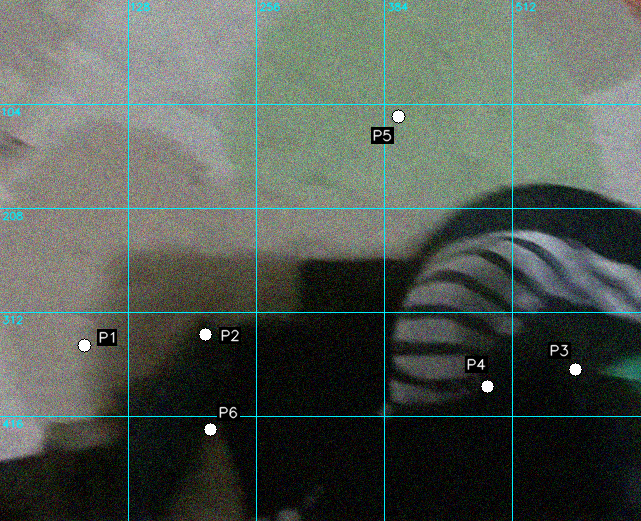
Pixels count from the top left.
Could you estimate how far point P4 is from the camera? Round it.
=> 0.11 m.
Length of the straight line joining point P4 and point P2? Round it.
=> 0.06 m.
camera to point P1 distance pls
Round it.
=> 0.12 m.
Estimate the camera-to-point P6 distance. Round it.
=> 0.11 m.
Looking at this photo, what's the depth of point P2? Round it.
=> 0.11 m.
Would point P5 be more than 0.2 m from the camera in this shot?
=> No.
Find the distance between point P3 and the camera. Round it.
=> 0.10 m.
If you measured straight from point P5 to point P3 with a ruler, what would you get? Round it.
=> 0.07 m.
